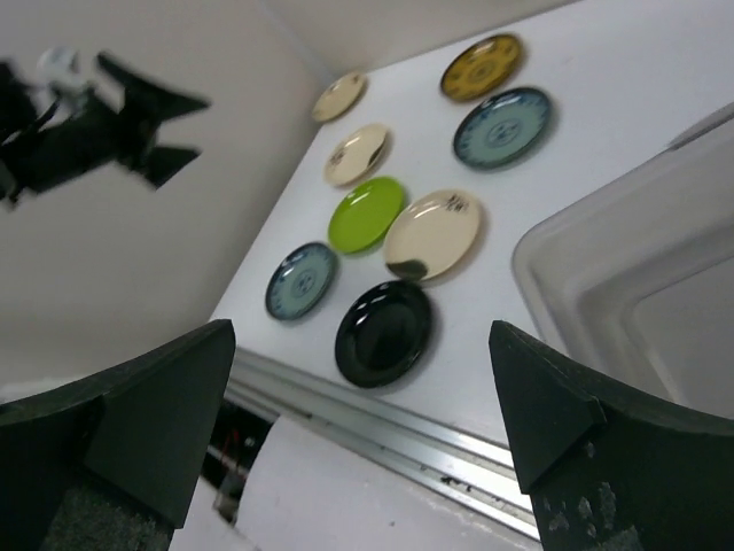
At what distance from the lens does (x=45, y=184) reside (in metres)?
0.452

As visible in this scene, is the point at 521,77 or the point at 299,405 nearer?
the point at 299,405

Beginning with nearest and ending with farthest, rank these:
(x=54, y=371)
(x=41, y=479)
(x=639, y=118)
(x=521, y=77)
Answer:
(x=41, y=479), (x=639, y=118), (x=521, y=77), (x=54, y=371)

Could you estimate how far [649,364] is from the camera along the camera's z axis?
15.29 inches

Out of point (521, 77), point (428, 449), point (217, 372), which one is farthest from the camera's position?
point (521, 77)

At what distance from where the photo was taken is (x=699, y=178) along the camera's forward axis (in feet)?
1.318

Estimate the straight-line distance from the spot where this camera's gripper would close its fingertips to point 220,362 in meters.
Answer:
0.044

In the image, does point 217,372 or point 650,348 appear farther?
point 650,348

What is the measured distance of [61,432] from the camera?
0.226 feet

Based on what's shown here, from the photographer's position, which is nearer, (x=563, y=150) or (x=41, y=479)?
(x=41, y=479)

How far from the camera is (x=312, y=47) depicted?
1076mm

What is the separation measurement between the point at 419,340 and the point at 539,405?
43.6cm

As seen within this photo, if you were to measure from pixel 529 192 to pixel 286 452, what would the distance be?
456mm

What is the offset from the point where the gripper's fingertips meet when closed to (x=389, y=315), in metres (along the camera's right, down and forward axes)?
(0.022, 0.038, 0.448)

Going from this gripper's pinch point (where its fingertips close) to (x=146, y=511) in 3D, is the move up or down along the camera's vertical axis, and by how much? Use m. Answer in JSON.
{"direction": "down", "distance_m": 0.031}

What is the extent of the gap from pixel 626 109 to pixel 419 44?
1.726 ft

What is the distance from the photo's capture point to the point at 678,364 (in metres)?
0.375

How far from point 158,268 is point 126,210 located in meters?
0.122

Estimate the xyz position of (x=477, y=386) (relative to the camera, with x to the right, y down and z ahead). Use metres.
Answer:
(0.106, 0.121, 0.476)

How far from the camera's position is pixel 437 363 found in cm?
52.1

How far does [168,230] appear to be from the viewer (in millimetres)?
885

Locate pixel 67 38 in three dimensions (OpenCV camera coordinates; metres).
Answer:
(-0.525, -0.396, 0.754)

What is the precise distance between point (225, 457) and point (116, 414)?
2.085 ft

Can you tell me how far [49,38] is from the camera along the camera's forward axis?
0.738 meters

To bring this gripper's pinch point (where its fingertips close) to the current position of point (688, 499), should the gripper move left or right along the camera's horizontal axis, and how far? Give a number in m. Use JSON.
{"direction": "right", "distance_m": 0.045}

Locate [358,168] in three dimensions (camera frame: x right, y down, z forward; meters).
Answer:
(-0.035, -0.196, 0.849)

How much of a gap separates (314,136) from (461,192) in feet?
1.987
